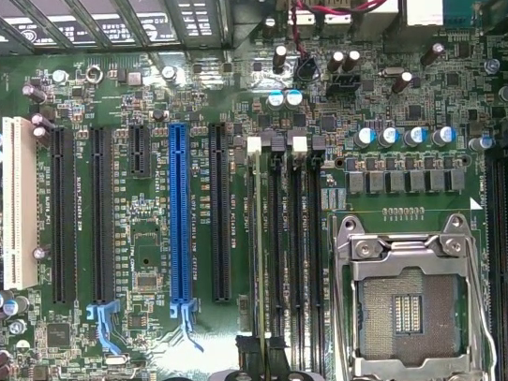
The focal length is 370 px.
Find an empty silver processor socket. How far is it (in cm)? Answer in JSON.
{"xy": [409, 312], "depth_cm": 18.9}
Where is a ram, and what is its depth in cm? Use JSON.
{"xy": [257, 244], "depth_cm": 19.0}
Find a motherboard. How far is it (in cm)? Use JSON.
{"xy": [141, 244], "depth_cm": 19.4}
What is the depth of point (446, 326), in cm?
18.8
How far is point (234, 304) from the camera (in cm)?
19.2
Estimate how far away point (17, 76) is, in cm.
19.6
